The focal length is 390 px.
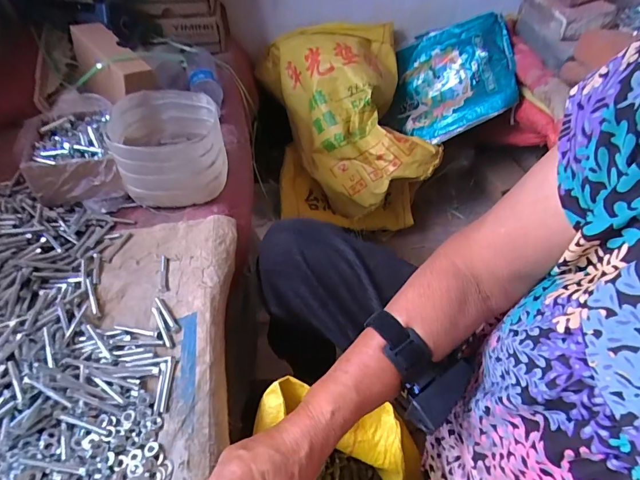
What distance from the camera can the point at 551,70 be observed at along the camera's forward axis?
2.904 feet

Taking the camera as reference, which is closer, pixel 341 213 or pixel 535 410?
pixel 535 410

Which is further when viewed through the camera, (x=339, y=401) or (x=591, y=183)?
(x=339, y=401)

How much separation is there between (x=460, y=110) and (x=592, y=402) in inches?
32.03

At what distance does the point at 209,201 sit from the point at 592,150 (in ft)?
1.646

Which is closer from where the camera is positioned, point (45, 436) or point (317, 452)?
point (317, 452)

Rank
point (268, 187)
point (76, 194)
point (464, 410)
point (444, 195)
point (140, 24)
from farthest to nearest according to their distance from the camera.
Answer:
1. point (444, 195)
2. point (268, 187)
3. point (140, 24)
4. point (76, 194)
5. point (464, 410)

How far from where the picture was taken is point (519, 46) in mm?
974

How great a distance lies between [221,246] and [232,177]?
6.77 inches

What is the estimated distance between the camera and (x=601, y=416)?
0.242 meters

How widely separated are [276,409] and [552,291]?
12.65 inches

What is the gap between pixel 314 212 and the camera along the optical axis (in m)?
1.000

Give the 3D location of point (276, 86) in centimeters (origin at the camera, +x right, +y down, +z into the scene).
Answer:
(-12.8, -45.7, 114.4)

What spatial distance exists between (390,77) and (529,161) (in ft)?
1.854

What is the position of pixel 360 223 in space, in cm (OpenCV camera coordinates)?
(10.9, -4.4, 103.5)

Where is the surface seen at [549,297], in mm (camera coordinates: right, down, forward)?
(175, 44, 294)

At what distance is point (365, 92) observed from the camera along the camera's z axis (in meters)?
0.889

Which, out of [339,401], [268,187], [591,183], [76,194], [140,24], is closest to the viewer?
[591,183]

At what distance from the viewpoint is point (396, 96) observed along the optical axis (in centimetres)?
106.8

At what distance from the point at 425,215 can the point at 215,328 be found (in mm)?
883

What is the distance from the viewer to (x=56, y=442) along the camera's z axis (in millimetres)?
372

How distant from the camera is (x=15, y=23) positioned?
0.883m

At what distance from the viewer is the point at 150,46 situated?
863mm
